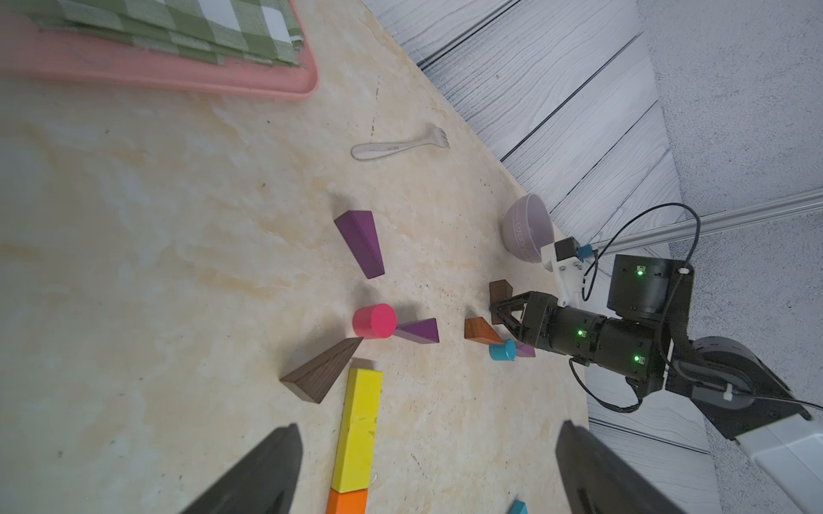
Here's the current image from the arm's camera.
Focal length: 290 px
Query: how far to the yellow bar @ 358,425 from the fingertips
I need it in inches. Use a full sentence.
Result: Right now, the yellow bar @ 358,425 is 6.9 in from the gripper tips.
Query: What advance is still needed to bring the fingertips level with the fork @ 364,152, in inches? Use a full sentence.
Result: In the pointing direction, the distance still to close between the jaws and the fork @ 364,152 is 11.0 in.
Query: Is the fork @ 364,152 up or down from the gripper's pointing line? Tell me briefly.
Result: Go up.
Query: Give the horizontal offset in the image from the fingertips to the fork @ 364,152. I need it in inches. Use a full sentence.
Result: The sideways correction needed to align the end effector with the fork @ 364,152 is 2.5 in to the left.
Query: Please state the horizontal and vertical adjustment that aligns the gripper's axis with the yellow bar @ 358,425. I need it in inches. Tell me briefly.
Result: Shift 2.1 in to the left and 5.2 in down.
